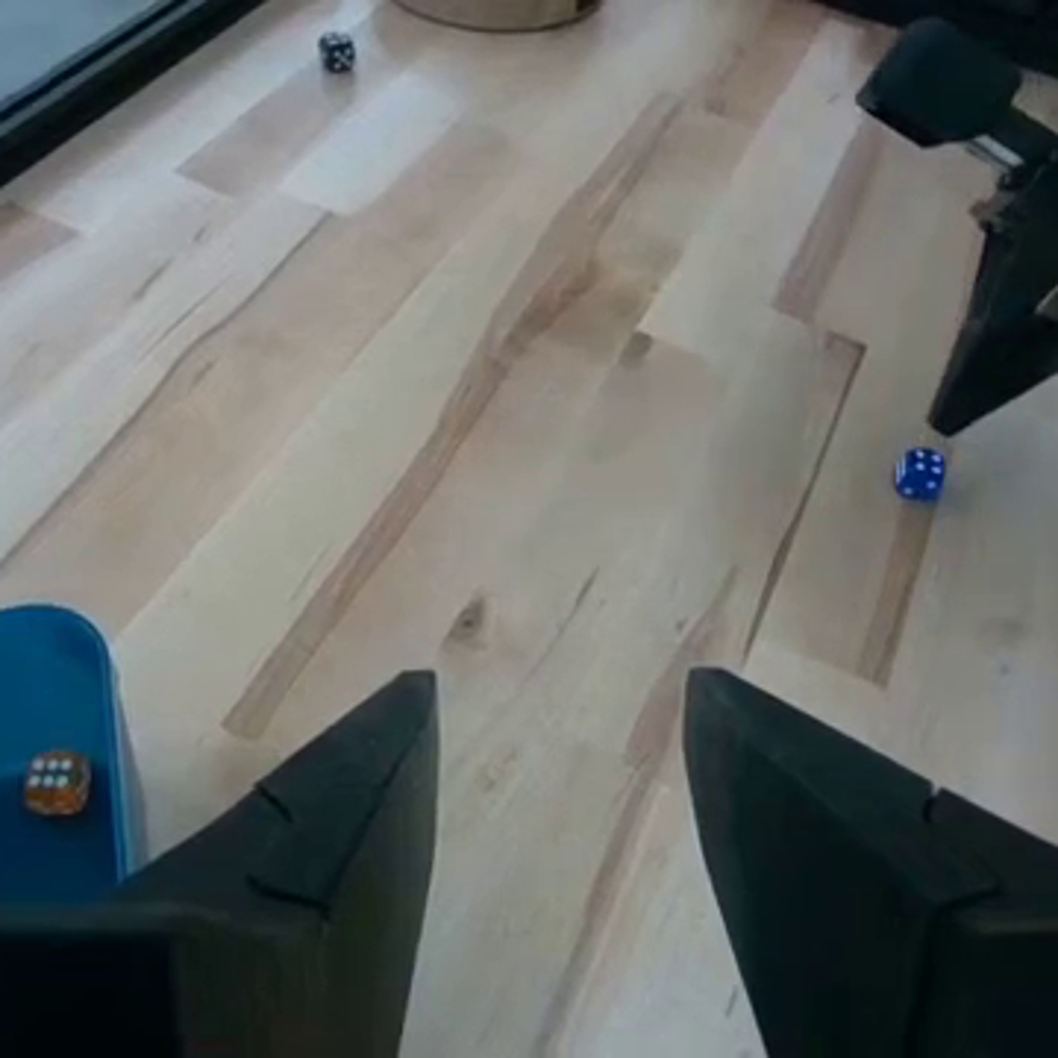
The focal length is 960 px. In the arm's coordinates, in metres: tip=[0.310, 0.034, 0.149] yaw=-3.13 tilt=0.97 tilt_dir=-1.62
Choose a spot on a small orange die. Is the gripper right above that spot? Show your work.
Small orange die: at (57, 768)
Where the gripper would land: (471, 982)
Error right in the image ≈ -0.112 m
Error up in the image ≈ 0.049 m
Image right, in the arm's axes = (cos(yaw), sin(yaw)) = (cos(-3.13), sin(-3.13)) = (-1.000, -0.012)
Image up, in the arm's axes = (-sin(yaw), cos(yaw)) = (0.012, -1.000)
Move = error right × image right + error up × image up = -0.112 × (-1.000, -0.012) + 0.049 × (0.012, -1.000) = (0.113, -0.048) m
New position = tip + move = (0.310, 0.034) + (0.113, -0.048) = (0.423, -0.014) m
Distance to move = √(0.113² + (-0.048)²) = 0.123 m
Lined up (within 0.02 m)? 0.123 ≥ 0.02, so no
